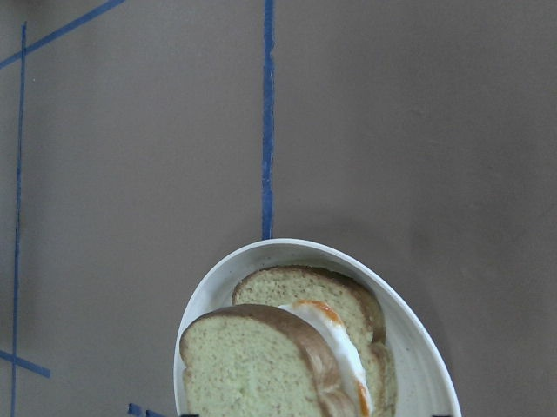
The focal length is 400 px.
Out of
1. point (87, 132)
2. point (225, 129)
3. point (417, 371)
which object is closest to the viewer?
point (417, 371)

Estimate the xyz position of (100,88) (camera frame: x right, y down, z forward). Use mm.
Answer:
(-190, -127, 427)

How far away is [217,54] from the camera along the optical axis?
33.2 centimetres

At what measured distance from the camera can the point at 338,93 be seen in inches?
10.56

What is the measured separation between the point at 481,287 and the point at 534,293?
24 mm

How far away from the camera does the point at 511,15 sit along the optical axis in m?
0.212

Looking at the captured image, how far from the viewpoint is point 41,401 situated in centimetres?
47.6

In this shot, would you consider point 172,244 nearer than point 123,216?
Yes

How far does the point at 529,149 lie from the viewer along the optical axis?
8.11 inches

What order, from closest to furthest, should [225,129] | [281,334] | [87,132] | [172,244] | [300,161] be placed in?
[281,334] < [300,161] < [225,129] < [172,244] < [87,132]

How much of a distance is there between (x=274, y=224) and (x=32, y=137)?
39.1 cm

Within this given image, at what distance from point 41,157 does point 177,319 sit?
29.8 centimetres

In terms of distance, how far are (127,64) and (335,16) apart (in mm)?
230

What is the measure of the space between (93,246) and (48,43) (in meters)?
0.272

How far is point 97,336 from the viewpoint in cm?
41.5

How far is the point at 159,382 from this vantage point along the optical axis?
35.8 centimetres

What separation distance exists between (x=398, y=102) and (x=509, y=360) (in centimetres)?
15.6

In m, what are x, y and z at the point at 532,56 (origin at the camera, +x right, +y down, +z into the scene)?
(0.130, -0.078, 0.206)

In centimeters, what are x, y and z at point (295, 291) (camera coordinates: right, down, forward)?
(1.0, 5.3, 25.0)

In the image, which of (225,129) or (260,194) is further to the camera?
(225,129)

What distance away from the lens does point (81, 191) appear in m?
0.441

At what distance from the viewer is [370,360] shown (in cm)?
22.2
